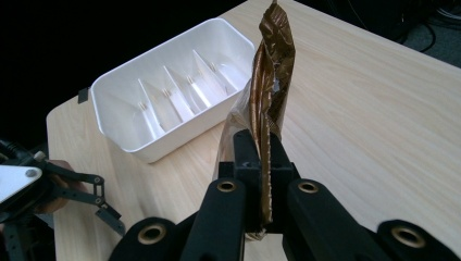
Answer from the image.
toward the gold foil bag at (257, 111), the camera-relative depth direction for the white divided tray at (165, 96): closer
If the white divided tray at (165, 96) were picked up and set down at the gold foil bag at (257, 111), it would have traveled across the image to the right.
